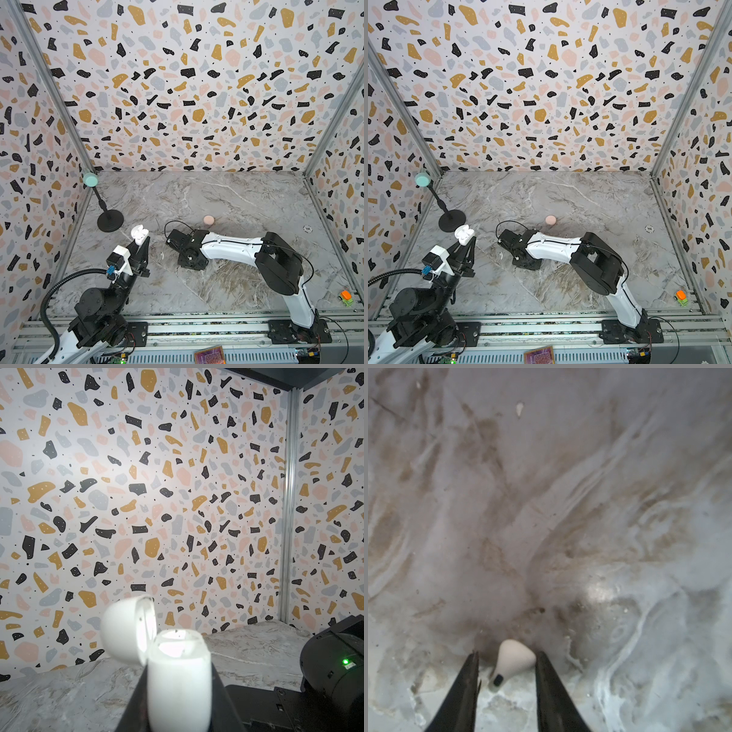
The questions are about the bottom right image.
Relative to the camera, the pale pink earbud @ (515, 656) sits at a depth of 9.4 centimeters.
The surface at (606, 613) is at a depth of 9.4 centimeters.
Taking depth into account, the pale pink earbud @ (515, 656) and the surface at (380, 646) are 6.9 centimeters apart.
